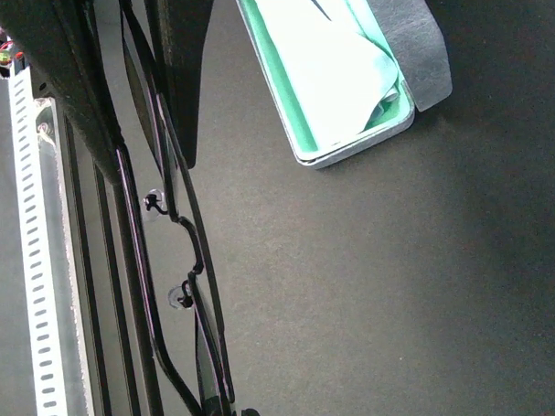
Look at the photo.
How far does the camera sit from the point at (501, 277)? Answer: Somewhere near 199 millimetres.
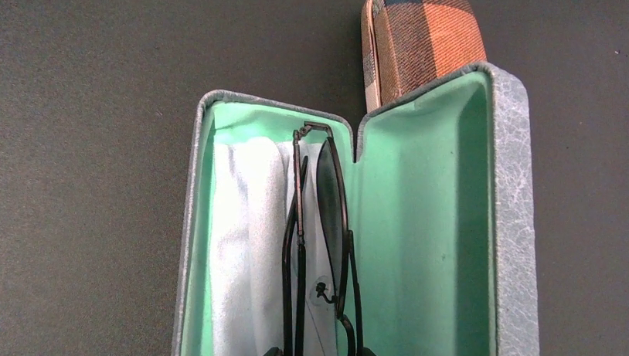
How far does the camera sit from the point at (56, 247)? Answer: Somewhere near 108 millimetres.
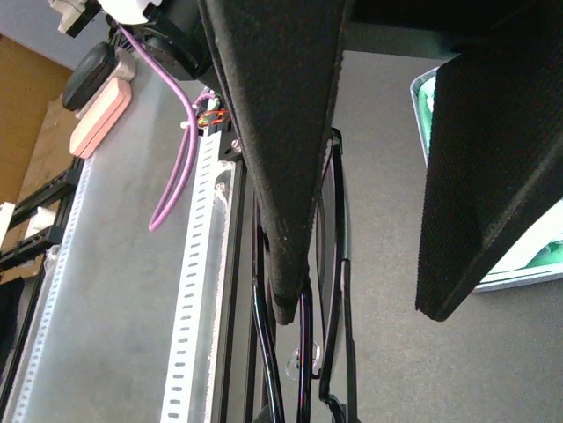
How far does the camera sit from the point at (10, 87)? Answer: Somewhere near 3345 millimetres.
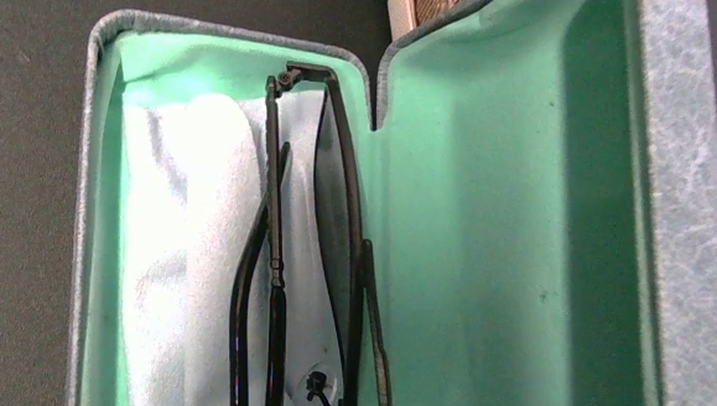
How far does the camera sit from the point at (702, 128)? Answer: Somewhere near 79 millimetres.
